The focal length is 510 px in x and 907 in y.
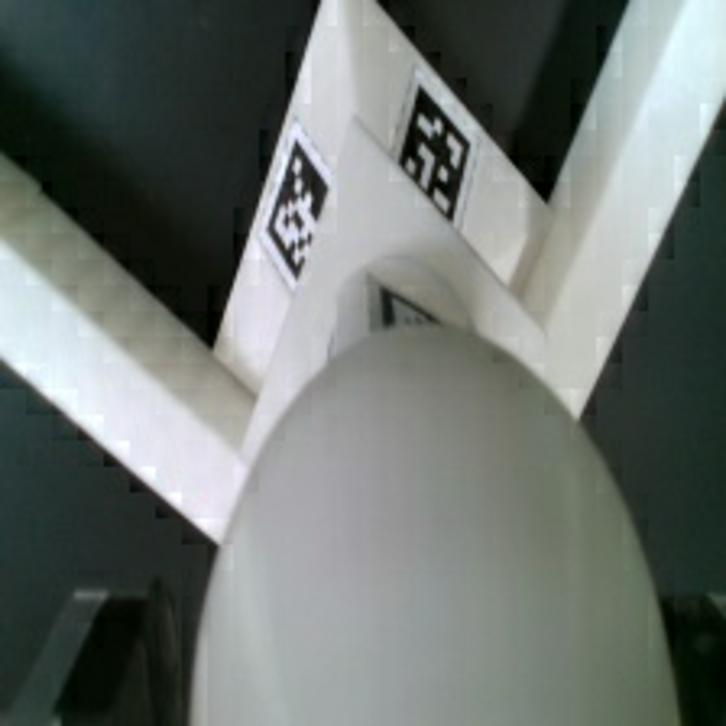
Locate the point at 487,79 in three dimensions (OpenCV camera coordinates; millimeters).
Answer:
(41, -54, 176)

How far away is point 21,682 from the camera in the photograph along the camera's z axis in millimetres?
221

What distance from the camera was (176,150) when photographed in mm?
178

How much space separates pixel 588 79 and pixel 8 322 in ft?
0.633

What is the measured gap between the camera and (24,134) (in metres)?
0.175

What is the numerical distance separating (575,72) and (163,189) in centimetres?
14.5

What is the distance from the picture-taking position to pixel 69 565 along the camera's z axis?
21.0 cm

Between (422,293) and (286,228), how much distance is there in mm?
68

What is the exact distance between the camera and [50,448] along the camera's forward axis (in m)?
0.199

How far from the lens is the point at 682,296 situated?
0.195m

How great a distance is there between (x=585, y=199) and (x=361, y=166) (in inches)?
3.32

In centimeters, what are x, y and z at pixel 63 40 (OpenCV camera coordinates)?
(-10.1, -5.9, 16.9)

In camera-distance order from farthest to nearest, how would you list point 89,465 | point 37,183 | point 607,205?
point 89,465
point 37,183
point 607,205

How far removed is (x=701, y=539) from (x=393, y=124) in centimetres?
16.7

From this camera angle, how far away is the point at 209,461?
16.9 centimetres

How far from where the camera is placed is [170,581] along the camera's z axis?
21.3cm

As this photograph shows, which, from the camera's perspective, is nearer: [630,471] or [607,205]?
[607,205]

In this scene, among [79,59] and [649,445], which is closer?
[79,59]

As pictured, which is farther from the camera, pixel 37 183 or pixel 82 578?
pixel 82 578

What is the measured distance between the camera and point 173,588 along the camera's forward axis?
0.213 meters

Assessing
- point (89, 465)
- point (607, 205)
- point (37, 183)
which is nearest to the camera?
point (607, 205)

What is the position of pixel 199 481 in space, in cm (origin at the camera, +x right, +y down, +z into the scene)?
(-5.6, 2.3, 17.1)

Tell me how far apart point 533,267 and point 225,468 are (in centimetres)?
11.3
